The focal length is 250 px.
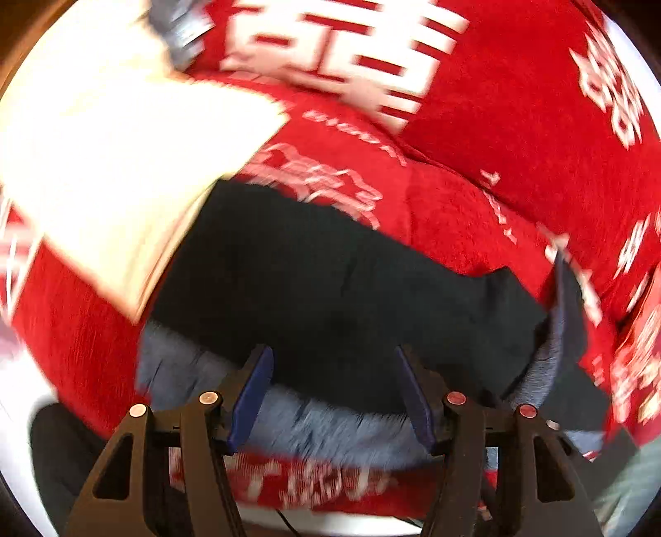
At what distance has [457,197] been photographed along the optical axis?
0.365m

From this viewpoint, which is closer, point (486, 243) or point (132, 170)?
point (132, 170)

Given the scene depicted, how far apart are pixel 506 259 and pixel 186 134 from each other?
449 millimetres

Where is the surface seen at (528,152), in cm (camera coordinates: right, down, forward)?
(34.6, -22.6, 30.8)

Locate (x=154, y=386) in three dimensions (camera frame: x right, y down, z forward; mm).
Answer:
(-113, 67, 124)

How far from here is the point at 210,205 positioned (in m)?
0.165

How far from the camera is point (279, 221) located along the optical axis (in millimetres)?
175

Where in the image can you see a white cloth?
(116, 157)

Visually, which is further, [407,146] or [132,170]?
[407,146]

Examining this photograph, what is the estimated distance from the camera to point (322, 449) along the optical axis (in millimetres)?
146

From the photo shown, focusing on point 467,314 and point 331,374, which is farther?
point 467,314

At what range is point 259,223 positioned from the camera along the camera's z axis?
170mm

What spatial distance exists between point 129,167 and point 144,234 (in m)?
0.081

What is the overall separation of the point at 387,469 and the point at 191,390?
17.4cm

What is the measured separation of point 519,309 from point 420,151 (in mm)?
326

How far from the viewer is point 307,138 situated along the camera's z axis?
0.280 metres

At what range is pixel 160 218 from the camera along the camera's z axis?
165mm

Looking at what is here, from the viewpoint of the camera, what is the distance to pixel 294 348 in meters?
0.155
